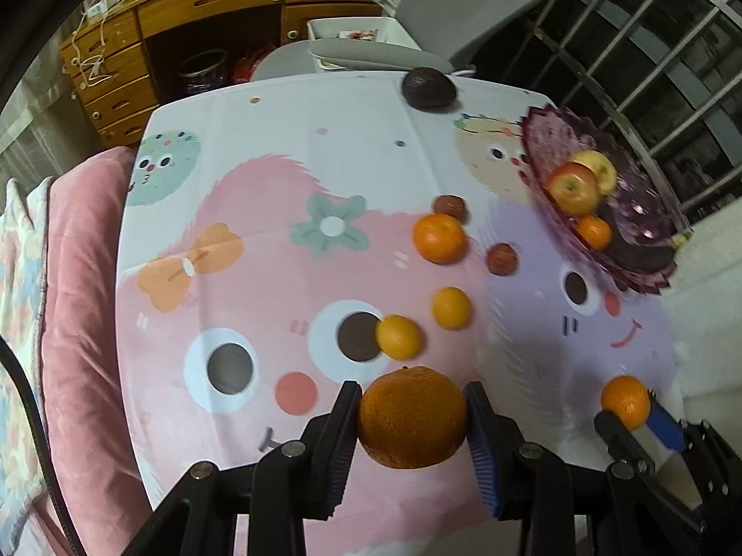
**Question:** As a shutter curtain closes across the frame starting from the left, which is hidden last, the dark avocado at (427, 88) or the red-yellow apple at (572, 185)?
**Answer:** the red-yellow apple

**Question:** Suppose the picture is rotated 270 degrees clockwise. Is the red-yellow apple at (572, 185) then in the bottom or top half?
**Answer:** top

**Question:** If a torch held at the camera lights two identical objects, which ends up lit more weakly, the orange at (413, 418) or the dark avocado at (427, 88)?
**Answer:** the dark avocado

